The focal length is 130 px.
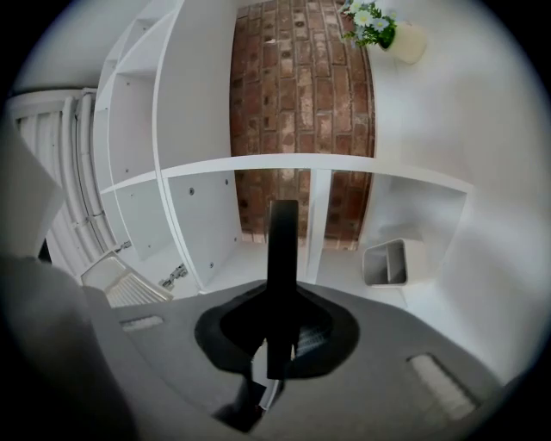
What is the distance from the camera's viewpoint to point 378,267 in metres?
0.26

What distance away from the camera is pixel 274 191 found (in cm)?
47.7

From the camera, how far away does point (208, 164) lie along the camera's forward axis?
0.15m

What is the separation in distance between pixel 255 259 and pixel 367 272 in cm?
31.9

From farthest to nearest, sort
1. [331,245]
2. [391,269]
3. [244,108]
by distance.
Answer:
[331,245] > [244,108] > [391,269]

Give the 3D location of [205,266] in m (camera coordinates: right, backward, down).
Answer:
(-0.179, -0.287, 0.117)

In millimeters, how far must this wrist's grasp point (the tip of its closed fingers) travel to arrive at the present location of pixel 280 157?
125

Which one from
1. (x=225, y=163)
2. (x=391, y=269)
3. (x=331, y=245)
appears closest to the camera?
(x=225, y=163)

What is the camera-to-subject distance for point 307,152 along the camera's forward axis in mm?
402

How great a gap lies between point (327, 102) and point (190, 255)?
0.58 meters

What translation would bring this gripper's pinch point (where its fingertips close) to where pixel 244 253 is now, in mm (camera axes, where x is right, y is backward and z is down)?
(-104, -308, 60)

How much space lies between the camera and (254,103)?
1.193 feet

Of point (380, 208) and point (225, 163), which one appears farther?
point (380, 208)

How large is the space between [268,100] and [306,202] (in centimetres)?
39.1

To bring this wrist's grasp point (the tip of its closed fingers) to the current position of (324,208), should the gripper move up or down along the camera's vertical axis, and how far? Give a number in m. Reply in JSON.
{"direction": "up", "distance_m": 0.067}

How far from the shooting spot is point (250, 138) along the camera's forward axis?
416mm

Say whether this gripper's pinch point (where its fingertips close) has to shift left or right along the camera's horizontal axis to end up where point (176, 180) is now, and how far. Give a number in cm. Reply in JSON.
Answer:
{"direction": "left", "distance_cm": 17.6}

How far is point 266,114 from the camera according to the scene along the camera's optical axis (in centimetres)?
37.4

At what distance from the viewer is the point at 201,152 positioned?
26.2 cm

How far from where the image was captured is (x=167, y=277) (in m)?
0.30

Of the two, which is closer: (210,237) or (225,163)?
(225,163)

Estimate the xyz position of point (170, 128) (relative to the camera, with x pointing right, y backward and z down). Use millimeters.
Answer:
(-199, -172, -169)

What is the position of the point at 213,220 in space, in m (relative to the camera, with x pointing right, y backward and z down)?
(-0.166, -0.313, 0.002)

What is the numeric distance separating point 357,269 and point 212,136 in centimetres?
54.6

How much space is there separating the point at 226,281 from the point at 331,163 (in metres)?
0.34

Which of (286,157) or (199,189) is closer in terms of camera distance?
(286,157)

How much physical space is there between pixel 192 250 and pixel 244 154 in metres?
0.37
